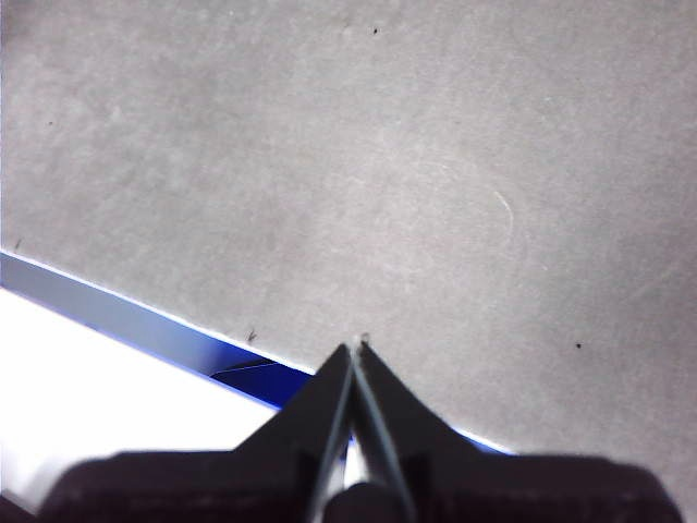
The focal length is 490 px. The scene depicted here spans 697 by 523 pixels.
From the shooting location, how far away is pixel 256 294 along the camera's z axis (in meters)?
0.344

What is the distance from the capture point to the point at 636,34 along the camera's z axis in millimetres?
335

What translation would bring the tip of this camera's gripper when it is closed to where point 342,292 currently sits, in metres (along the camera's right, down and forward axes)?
(-0.010, -0.004, 0.198)

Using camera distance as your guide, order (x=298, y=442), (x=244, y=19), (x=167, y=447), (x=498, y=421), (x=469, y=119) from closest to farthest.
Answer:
(x=298, y=442)
(x=498, y=421)
(x=469, y=119)
(x=167, y=447)
(x=244, y=19)

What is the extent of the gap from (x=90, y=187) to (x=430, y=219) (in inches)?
10.75

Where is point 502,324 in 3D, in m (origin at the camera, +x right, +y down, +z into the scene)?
(0.090, 0.040, 0.305)

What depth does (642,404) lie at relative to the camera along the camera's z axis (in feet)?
0.915

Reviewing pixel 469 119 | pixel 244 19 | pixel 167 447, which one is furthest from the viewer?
pixel 244 19

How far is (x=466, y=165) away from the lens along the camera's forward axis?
33.6 cm

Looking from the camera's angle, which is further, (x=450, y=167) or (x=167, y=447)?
(x=167, y=447)

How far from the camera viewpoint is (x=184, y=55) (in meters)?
0.412

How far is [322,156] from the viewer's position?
36.1 cm

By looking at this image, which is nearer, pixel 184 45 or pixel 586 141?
pixel 586 141

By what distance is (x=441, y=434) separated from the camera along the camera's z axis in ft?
0.280

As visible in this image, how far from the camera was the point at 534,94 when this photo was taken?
0.339 meters

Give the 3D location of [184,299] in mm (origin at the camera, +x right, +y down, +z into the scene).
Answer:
(-124, 28, 354)

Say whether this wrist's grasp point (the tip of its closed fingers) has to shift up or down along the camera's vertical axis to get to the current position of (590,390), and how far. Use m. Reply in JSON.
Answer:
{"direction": "down", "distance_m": 0.050}

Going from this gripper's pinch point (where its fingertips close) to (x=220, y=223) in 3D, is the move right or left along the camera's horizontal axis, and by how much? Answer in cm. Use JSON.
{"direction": "left", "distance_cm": 10.1}

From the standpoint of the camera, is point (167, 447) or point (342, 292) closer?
point (342, 292)

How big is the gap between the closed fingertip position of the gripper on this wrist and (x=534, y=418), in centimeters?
19.8

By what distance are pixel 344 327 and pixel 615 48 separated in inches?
10.39

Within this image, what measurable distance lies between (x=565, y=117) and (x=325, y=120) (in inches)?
6.63

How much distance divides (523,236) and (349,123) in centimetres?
15.0

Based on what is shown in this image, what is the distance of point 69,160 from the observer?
0.408 metres

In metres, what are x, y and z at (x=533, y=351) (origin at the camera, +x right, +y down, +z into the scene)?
(0.106, 0.055, 0.298)

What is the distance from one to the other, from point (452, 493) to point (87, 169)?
42.9cm

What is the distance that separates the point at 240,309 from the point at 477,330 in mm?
162
